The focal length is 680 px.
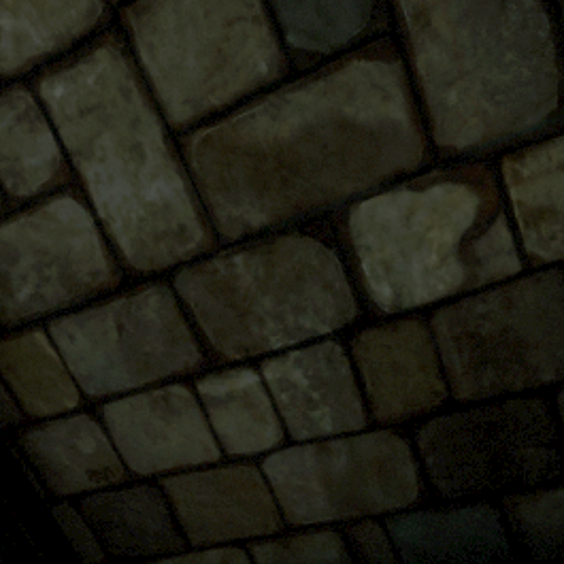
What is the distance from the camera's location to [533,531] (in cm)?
231

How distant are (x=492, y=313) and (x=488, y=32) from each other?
2.49ft

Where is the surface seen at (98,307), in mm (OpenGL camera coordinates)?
(-651, -100, -2426)

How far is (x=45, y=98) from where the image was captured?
7.35ft

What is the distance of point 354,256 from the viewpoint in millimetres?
2145

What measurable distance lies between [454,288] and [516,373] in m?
0.34

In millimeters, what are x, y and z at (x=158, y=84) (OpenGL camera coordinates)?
(-362, 557, -2120)

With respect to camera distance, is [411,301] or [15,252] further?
[15,252]

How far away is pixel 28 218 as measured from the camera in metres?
2.39

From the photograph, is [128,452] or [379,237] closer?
[379,237]

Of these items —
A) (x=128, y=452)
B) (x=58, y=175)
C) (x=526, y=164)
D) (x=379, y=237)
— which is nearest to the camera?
(x=526, y=164)

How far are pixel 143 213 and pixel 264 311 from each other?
1.65ft

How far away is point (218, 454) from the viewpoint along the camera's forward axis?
2521mm

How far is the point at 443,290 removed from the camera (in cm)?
212

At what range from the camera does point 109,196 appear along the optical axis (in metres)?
2.28

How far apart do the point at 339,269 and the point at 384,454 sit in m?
0.69

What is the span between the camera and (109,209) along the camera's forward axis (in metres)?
2.30

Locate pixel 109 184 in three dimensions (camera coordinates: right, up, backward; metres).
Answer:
(-0.55, 0.30, -2.27)

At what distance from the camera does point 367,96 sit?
2002 mm

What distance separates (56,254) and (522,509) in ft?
6.07

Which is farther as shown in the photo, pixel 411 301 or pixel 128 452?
pixel 128 452

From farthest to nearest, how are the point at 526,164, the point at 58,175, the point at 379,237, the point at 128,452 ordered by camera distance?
the point at 128,452 > the point at 58,175 > the point at 379,237 > the point at 526,164

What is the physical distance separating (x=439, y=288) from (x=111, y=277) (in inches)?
43.2
